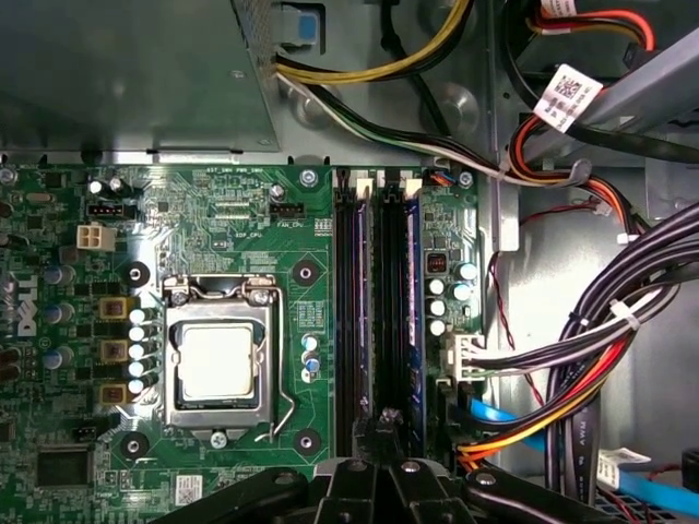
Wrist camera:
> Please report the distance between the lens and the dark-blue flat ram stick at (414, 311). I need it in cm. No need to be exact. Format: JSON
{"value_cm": 18}
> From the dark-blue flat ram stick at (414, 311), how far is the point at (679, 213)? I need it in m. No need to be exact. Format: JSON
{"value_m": 0.10}
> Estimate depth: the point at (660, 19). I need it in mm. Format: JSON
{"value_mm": 166}
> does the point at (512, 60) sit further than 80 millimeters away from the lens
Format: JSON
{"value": true}
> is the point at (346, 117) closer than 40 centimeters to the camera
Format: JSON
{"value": true}
